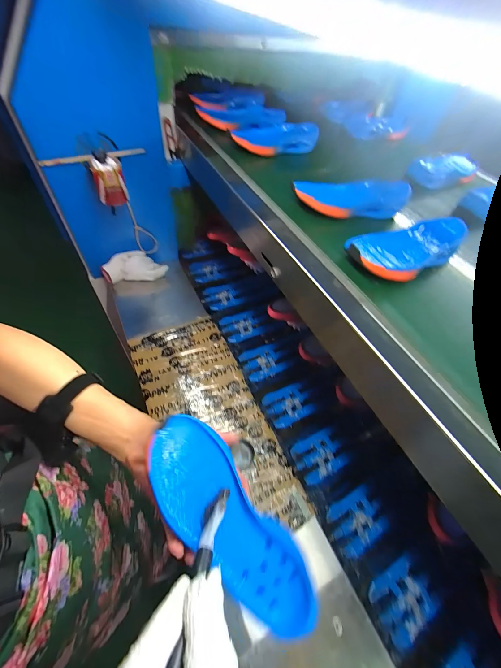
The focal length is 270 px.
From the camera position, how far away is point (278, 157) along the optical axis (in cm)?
62.9

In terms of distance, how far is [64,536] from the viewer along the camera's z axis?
11.49 inches

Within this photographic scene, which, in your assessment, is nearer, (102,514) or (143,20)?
(102,514)

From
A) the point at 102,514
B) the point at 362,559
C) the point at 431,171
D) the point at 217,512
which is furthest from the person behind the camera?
the point at 362,559

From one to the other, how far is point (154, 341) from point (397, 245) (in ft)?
1.98

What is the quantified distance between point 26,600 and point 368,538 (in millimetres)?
570

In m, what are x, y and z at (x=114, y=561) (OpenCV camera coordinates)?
(-0.207, 0.345, 0.412)

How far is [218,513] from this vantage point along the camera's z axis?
268mm

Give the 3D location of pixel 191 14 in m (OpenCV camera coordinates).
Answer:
(-0.100, -0.542, 0.460)

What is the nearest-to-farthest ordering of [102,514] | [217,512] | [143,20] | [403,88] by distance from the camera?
[217,512] < [102,514] < [143,20] < [403,88]

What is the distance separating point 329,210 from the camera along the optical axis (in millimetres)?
488

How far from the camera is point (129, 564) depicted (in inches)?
17.20

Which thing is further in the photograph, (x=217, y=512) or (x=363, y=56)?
(x=363, y=56)

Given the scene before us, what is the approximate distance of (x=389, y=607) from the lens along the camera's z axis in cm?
49.3

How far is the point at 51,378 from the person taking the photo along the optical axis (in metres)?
0.32

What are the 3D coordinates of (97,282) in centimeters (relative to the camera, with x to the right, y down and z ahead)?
(-49.0, -16.6, 87.0)

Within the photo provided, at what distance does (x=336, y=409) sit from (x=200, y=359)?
42.7cm

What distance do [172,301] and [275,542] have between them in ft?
2.88

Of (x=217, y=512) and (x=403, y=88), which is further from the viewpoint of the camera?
(x=403, y=88)

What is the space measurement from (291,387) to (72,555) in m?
0.55

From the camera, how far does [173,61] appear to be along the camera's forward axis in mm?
599

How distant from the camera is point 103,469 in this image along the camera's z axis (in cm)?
47.0

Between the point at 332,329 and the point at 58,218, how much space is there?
83.2 centimetres
